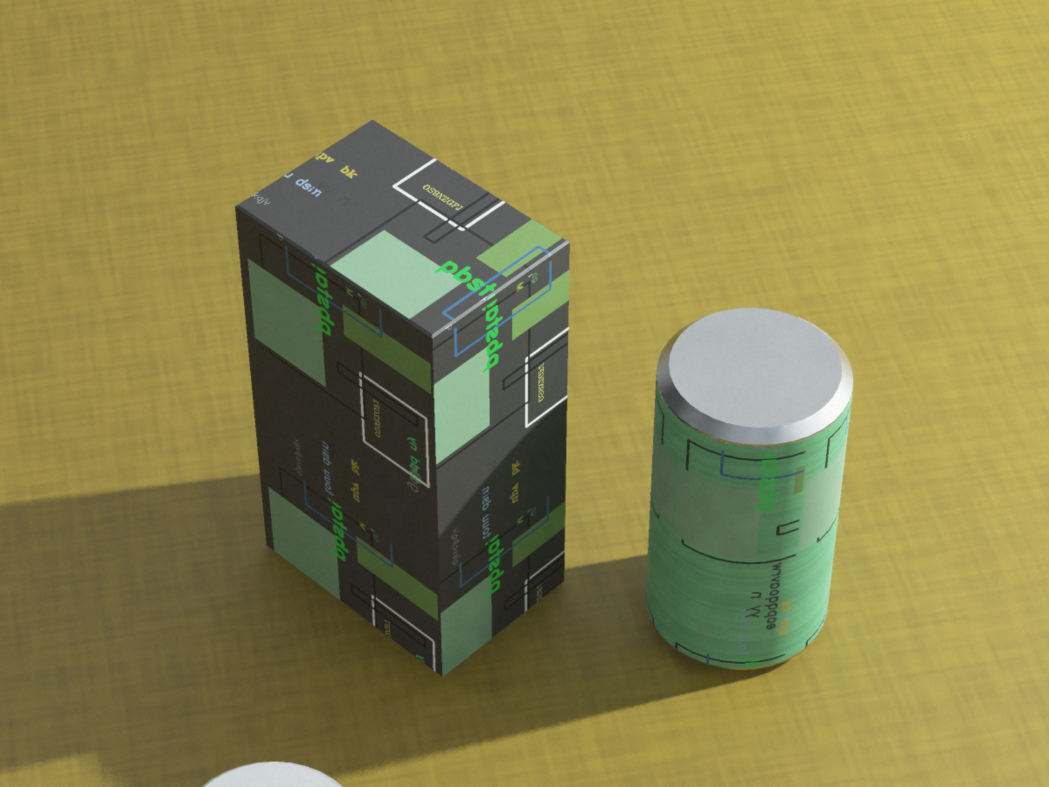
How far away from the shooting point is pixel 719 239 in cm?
117.0

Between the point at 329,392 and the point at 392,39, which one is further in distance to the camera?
the point at 392,39

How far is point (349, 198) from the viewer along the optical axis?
93.1 cm

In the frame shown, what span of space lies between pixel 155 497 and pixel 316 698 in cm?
11.8

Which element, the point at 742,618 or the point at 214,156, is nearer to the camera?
the point at 742,618

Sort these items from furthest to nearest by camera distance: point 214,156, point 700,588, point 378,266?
point 214,156 > point 700,588 > point 378,266

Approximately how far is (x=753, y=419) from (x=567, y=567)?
143mm

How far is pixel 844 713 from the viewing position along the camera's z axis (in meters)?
0.988

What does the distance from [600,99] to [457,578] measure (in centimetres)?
33.4

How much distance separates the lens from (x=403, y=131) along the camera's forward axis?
4.006 ft

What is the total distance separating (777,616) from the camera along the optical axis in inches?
38.61

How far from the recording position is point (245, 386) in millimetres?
1107

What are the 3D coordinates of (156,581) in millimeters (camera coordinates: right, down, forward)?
(-136, 69, 1033)

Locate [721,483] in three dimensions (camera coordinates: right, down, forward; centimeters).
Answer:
(6.6, 3.0, 93.4)

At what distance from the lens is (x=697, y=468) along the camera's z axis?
3.068 ft

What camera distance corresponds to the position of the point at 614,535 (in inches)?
41.33

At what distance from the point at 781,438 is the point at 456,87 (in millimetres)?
376
